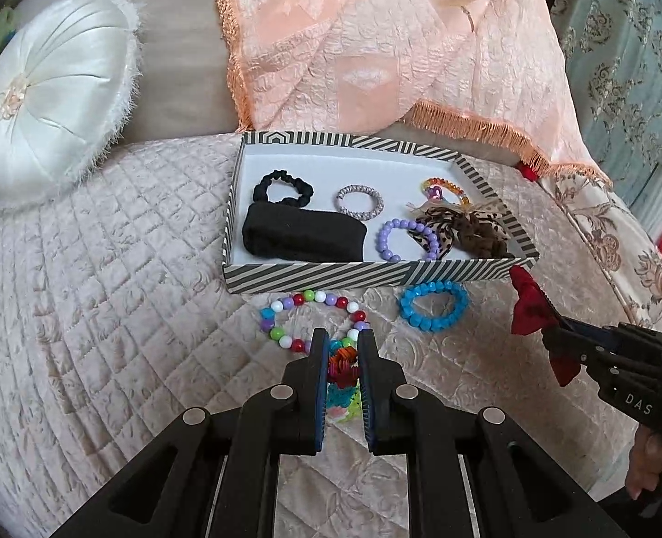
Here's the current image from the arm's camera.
In this image, the depth of the black scrunchie at (283,188) is roughly 12.3 inches.
From the lens, the quilted bedspread at (114,315) is about 7.3 inches away.
The distance from the camera to the striped box at (372,279) comes out to 9.2 inches.
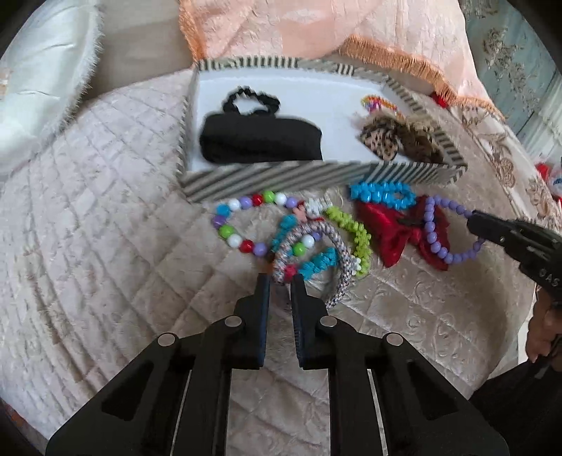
In this image, the depth of the striped tray at (316,177) is roughly 6.4 inches.
From the lens, the red bow at (385,231) is about 5.9 inches away.
The distance from the camera to the black pouch at (259,139) comes out to 6.4 inches.
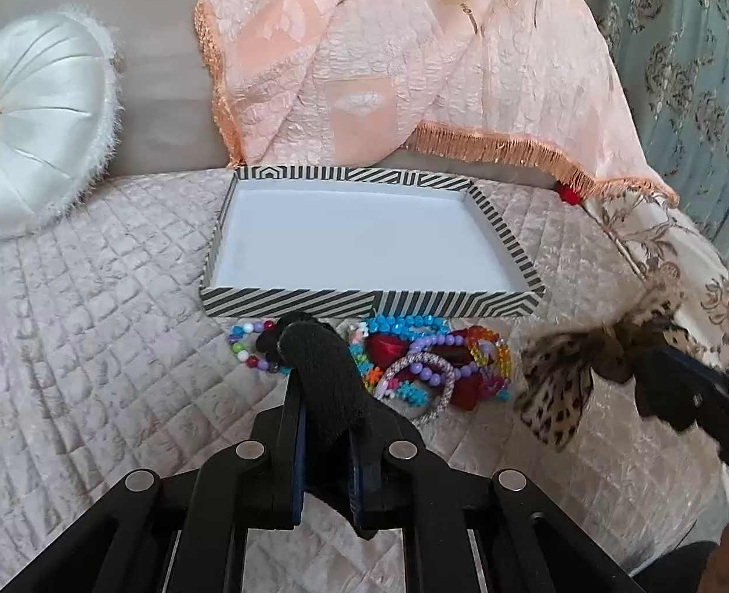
In this image, the depth of the peach fringed blanket at (413,46) is roughly 17.3 inches.
From the lens, the point at (179,114) is about 18.3 inches away.
The distance from the camera to the quilted bed cover at (36,381) comes out to 8.1 inches.
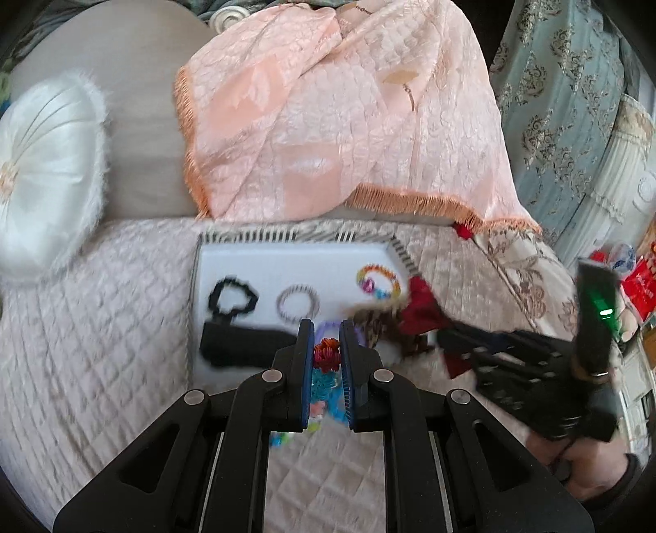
In this image, the depth of the point at (511,312) is roughly 17.1 inches.
From the lens, the black folded cloth at (242,342) is about 9.6 inches away.
The distance from the camera to the point at (485,92) comes out to 19.3 inches.
